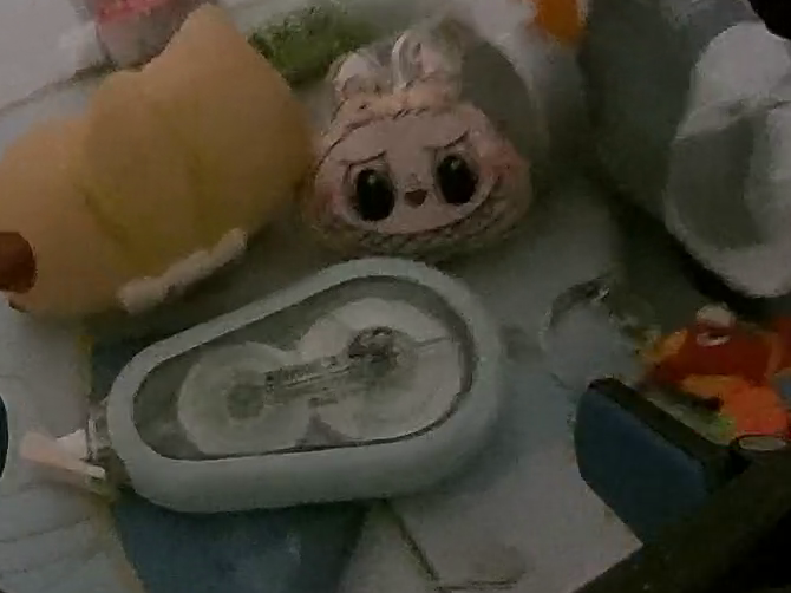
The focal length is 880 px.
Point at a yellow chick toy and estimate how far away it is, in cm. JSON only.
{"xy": [136, 182], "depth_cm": 16.2}
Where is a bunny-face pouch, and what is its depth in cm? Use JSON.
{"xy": [420, 169], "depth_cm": 18.6}
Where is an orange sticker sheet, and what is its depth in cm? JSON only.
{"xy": [762, 371], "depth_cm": 16.9}
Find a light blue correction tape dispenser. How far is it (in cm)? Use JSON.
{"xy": [308, 390], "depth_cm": 16.9}
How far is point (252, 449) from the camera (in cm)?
16.2
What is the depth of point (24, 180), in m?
0.165
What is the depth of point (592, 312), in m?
0.190
